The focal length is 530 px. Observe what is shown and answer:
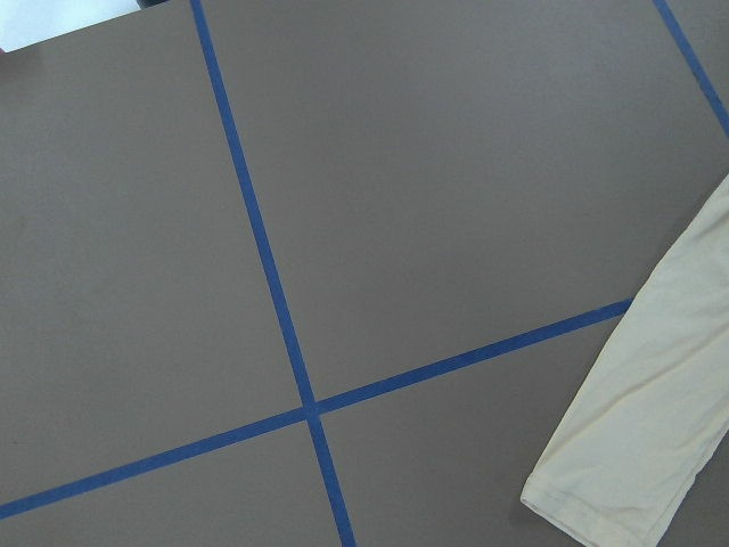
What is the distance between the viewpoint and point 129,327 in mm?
424

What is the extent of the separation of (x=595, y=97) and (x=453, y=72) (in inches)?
4.81

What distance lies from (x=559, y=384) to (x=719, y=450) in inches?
4.75

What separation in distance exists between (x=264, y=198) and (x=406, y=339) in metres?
0.17

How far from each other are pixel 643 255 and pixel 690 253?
0.04 m

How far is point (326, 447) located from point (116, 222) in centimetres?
25.4

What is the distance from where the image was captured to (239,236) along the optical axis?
0.44 meters

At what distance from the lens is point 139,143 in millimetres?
462

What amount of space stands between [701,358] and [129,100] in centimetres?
51.7

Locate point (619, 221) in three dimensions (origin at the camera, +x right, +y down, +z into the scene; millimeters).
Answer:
(205, -44, 427)

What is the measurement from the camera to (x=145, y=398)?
41.1cm

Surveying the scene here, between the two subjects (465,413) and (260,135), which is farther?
(260,135)

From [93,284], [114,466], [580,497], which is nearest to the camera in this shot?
[580,497]

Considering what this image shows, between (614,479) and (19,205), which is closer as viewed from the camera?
(614,479)

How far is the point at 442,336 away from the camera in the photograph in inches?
16.22

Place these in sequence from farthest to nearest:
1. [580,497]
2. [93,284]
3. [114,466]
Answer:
1. [93,284]
2. [114,466]
3. [580,497]

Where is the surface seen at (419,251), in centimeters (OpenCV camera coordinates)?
(4.4, -2.1, 42.9)

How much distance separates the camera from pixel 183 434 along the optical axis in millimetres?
403

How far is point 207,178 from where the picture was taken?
1.482 ft

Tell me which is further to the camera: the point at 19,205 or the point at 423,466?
the point at 19,205

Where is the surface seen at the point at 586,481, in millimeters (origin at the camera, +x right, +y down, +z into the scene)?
(158, 146, 378)

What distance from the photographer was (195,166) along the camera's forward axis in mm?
454

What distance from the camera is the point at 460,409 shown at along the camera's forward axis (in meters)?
0.40
